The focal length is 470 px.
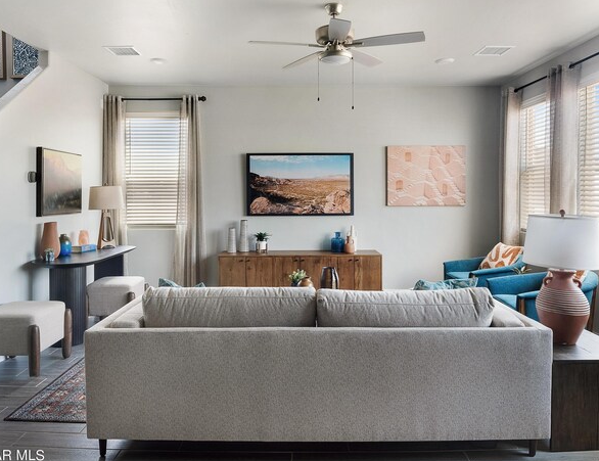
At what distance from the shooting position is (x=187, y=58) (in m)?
4.73

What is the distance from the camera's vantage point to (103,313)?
453 centimetres

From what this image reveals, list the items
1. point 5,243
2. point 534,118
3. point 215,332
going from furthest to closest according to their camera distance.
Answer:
point 534,118, point 5,243, point 215,332

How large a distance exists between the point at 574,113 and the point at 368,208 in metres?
2.50

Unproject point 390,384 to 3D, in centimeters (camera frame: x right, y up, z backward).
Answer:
(44, -74, -225)

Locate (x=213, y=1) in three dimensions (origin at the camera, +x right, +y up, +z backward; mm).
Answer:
(-630, 1668, -3361)

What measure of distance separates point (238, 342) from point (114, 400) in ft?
2.17

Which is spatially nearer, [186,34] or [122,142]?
[186,34]

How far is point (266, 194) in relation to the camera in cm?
600

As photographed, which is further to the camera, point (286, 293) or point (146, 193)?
point (146, 193)

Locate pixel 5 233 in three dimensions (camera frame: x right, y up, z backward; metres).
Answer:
(-2.48, -0.03, -3.87)

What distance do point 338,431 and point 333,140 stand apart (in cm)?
432

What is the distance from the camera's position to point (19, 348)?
3.36 metres

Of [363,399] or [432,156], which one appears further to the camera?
[432,156]

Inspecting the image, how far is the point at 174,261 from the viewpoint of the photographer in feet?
19.4

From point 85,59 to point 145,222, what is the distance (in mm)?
2091

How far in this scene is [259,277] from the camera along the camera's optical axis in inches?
219

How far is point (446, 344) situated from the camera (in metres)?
2.25

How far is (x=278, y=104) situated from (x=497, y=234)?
3.32 m

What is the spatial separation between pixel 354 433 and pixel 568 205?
11.1 feet

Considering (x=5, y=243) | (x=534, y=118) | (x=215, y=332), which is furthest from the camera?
(x=534, y=118)

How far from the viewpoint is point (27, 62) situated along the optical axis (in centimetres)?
484

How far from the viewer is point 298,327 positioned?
2.30 meters
